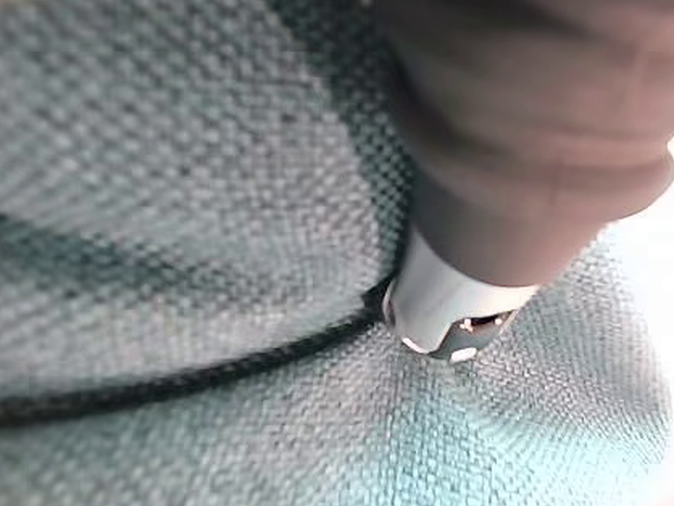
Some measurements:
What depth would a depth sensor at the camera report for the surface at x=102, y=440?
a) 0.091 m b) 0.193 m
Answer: a
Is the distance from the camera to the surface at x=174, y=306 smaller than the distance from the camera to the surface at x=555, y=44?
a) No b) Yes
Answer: a
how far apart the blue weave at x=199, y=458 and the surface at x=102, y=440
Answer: 0.016 m
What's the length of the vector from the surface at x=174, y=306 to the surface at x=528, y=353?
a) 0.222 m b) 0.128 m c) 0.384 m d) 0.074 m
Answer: d
